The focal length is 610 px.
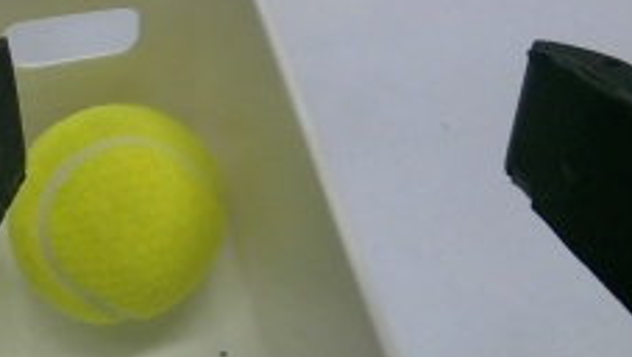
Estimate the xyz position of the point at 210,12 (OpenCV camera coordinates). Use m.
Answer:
(-0.032, -0.049, 0.175)

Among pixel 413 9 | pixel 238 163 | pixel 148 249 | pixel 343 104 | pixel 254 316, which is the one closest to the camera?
pixel 148 249

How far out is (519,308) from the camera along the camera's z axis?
0.253 meters

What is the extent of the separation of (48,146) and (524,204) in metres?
0.198

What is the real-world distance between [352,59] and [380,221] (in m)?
0.080

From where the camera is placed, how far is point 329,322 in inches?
6.12

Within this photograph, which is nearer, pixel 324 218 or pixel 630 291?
pixel 630 291

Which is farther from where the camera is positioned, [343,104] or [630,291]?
[343,104]

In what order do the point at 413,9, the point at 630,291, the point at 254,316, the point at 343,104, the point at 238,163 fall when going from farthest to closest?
the point at 413,9
the point at 343,104
the point at 254,316
the point at 238,163
the point at 630,291

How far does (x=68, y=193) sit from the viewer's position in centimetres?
16.2

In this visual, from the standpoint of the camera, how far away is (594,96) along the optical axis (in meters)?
0.086

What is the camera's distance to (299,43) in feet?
0.918

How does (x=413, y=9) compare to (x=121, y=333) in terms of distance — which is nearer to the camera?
(x=121, y=333)

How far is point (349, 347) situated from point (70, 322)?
107 millimetres

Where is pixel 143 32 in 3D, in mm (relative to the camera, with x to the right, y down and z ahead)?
(-55, -46, 183)

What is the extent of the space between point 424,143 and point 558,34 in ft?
0.361

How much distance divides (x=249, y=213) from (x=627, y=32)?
25.2 cm

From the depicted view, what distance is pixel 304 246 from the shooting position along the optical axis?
161mm

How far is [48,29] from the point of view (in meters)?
0.244

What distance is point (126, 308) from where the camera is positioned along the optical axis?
0.173m

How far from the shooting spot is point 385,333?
0.132m

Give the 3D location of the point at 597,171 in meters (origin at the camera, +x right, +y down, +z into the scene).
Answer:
(0.037, -0.001, 0.087)
